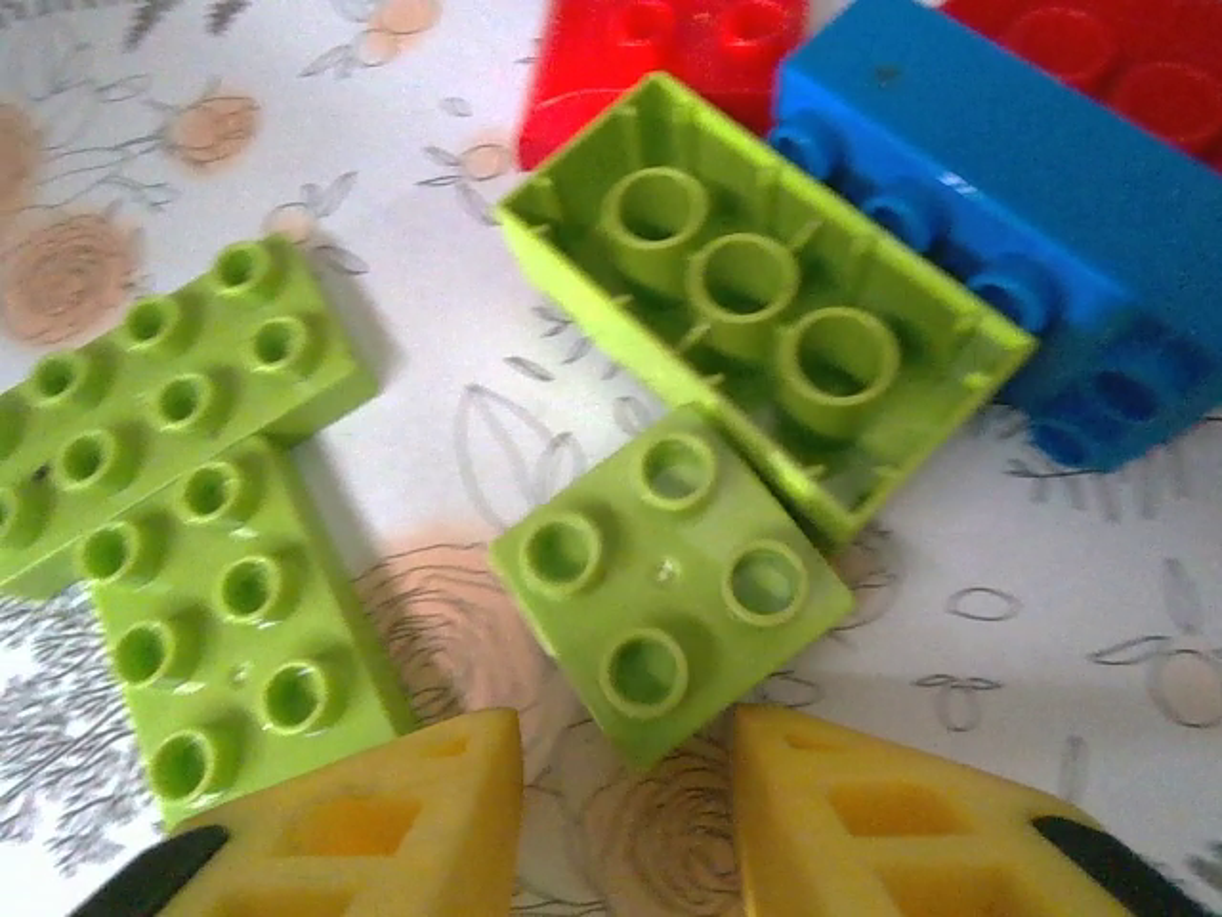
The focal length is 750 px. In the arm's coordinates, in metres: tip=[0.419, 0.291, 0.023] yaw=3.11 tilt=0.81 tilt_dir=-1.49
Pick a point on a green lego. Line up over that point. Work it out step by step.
Green lego: at (663, 577)
Going straight down, the gripper lands at: (626, 742)
Offset right in the picture ≈ 0.006 m
Offset up in the picture ≈ 0.018 m
Picture right, in the arm's axes = (cos(yaw), sin(yaw)) = (cos(3.11), sin(3.11)) = (-1.000, 0.032)
Picture up, in the arm's axes = (-sin(yaw), cos(yaw)) = (-0.032, -1.000)
Move = offset right × picture right + offset up × picture up = 0.006 × (-1.000, 0.032) + 0.018 × (-0.032, -1.000) = (-0.007, -0.018) m
New position = tip + move = (0.419, 0.291) + (-0.007, -0.018) = (0.412, 0.273) m
Distance to move = √((-0.007)² + (-0.018)²) = 0.019 m
Lined up to begin with (within 0.02 m)? 0.019 < 0.02, so yes
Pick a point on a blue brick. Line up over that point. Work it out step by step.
Blue brick: at (1066, 214)
Going straight down, the gripper lands at: (626, 742)
Offset right in the picture ≈ 0.052 m
Offset up in the picture ≈ 0.053 m
Picture right, in the arm's axes = (cos(yaw), sin(yaw)) = (cos(3.11), sin(3.11)) = (-1.000, 0.032)
Picture up, in the arm's axes = (-sin(yaw), cos(yaw)) = (-0.032, -1.000)
Move = offset right × picture right + offset up × picture up = 0.052 × (-1.000, 0.032) + 0.053 × (-0.032, -1.000) = (-0.054, -0.051) m
New position = tip + move = (0.419, 0.291) + (-0.054, -0.051) = (0.365, 0.240) m
Distance to move = √((-0.054)² + (-0.051)²) = 0.074 m
Lined up to begin with (within 0.02 m)? 0.074 ≥ 0.02, so no
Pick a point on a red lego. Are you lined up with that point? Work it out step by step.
Red lego: at (722, 46)
Going straight down, the gripper lands at: (626, 742)
Offset right in the picture ≈ 0.018 m
Offset up in the picture ≈ 0.094 m
Picture right, in the arm's axes = (cos(yaw), sin(yaw)) = (cos(3.11), sin(3.11)) = (-1.000, 0.032)
Picture up, in the arm's axes = (-sin(yaw), cos(yaw)) = (-0.032, -1.000)
Move = offset right × picture right + offset up × picture up = 0.018 × (-1.000, 0.032) + 0.094 × (-0.032, -1.000) = (-0.021, -0.093) m
New position = tip + move = (0.419, 0.291) + (-0.021, -0.093) = (0.398, 0.198) m
Distance to move = √((-0.021)² + (-0.093)²) = 0.095 m
Lined up (within 0.02 m)? 0.095 ≥ 0.02, so no
